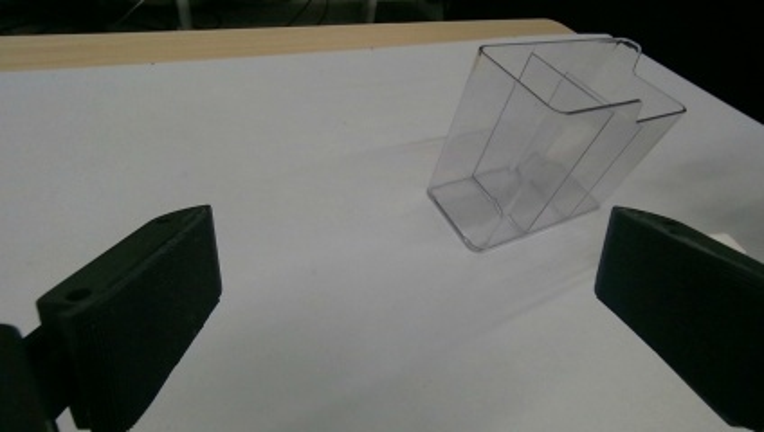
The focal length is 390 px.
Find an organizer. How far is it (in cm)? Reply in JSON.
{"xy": [563, 119], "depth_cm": 17.1}
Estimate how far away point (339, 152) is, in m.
0.280
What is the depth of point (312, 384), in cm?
17.2
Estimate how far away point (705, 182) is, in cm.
34.7
